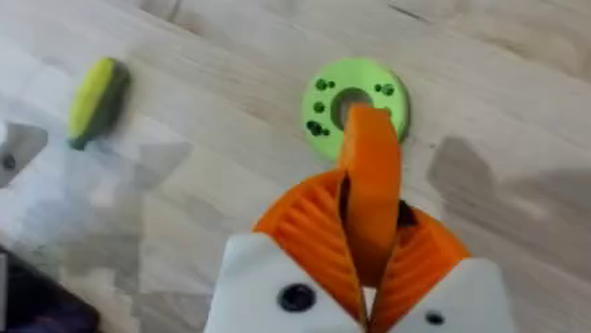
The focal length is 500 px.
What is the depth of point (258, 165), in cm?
44.7
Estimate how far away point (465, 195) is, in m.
0.40
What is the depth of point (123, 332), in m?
0.48
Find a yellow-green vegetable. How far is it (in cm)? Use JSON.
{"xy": [96, 100], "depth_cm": 46.3}
